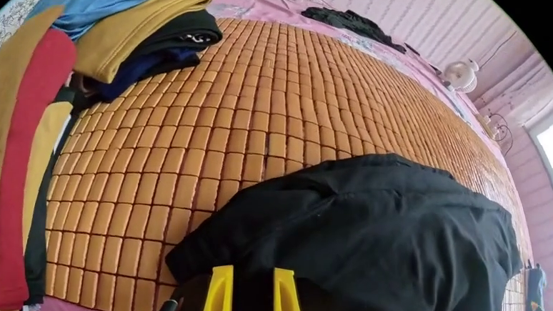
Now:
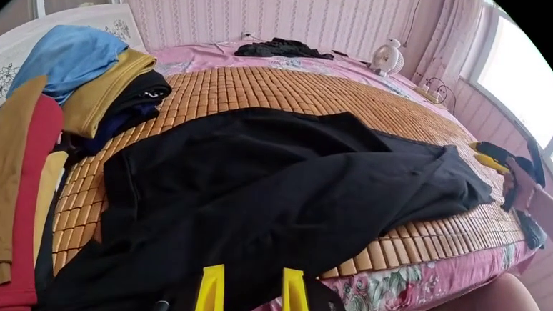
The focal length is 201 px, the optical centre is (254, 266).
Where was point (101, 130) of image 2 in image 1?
[123, 73]
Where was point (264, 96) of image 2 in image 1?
[331, 75]
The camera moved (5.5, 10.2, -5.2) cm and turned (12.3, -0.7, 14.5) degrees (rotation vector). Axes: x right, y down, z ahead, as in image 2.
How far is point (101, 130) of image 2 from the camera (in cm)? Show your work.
In image 1: (123, 73)
Lens distortion: too large to triangulate
Estimated depth: about 36.3 cm
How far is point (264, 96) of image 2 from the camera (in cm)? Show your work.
In image 1: (331, 75)
Lens distortion: too large to triangulate
Estimated depth: about 53.5 cm
